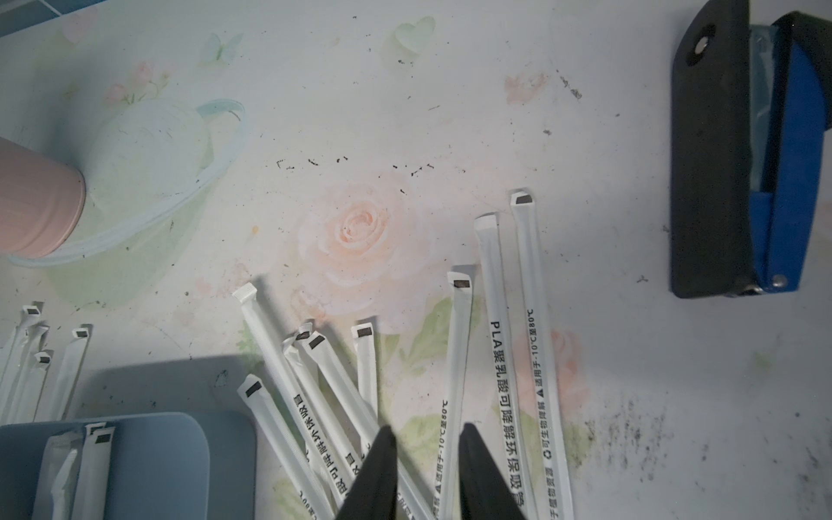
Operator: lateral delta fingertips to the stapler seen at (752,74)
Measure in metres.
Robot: right by 0.185
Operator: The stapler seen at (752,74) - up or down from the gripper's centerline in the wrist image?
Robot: up
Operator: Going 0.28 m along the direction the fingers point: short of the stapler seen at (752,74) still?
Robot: no
